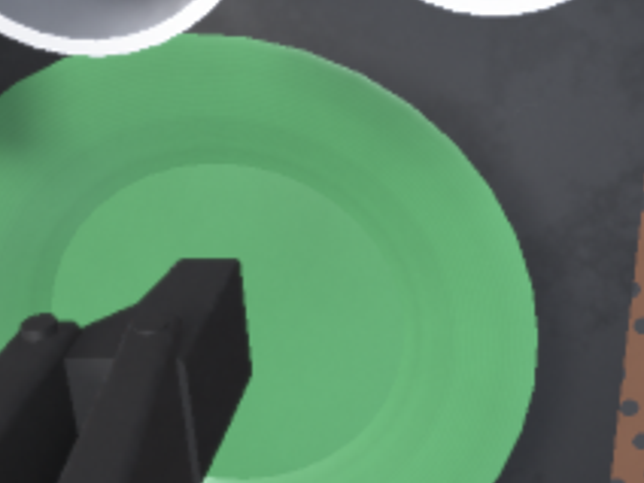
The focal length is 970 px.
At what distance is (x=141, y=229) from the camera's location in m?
0.316

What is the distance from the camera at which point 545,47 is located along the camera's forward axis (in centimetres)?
27.7

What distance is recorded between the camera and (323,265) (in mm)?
312

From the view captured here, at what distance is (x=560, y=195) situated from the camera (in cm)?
29.5

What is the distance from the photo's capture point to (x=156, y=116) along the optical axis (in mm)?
294

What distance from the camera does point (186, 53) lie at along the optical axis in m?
0.281

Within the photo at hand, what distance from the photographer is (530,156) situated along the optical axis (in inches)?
11.47

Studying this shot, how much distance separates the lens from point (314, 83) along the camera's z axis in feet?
0.914

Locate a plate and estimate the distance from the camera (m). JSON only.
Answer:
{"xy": [323, 247], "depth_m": 0.309}
